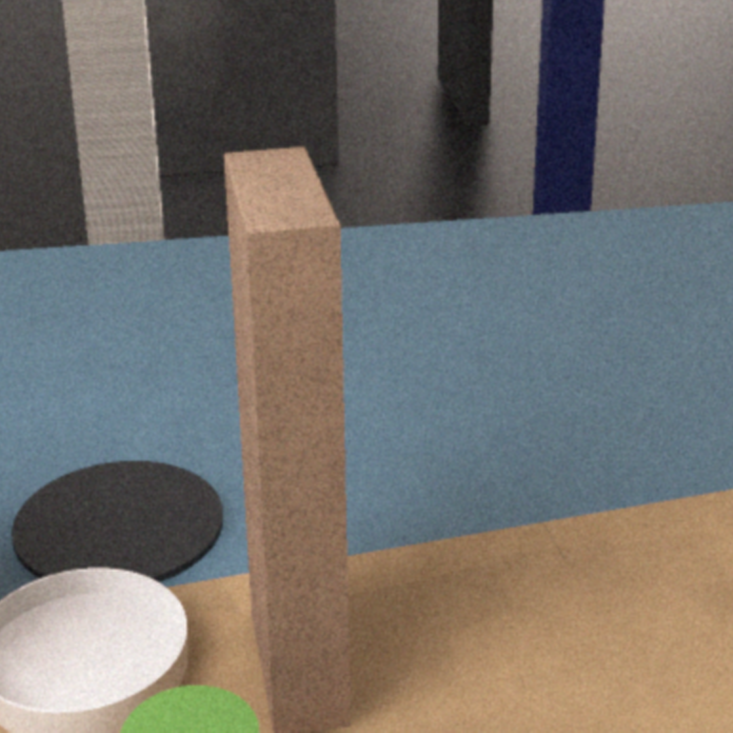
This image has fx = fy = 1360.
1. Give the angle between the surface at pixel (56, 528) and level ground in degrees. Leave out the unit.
0
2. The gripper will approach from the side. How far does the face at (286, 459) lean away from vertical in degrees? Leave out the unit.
0
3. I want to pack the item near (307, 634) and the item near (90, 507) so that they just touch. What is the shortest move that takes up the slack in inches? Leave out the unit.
2
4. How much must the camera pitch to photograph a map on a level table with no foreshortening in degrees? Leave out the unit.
61
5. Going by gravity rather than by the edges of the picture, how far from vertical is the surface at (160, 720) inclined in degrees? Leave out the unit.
90
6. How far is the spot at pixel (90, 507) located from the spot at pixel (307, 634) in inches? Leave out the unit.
7
